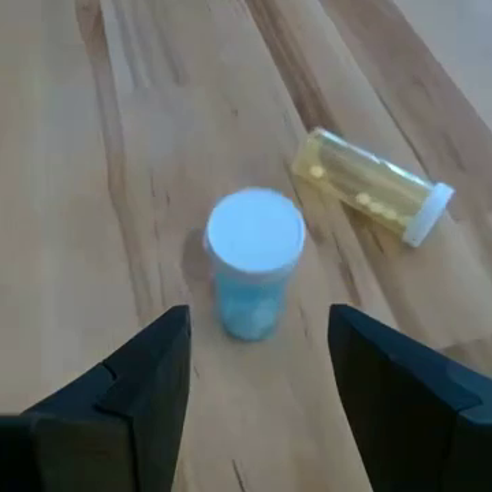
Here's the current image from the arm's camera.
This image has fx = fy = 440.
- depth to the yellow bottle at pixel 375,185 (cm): 18.6
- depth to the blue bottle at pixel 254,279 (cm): 11.2
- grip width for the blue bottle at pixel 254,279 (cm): 2.2
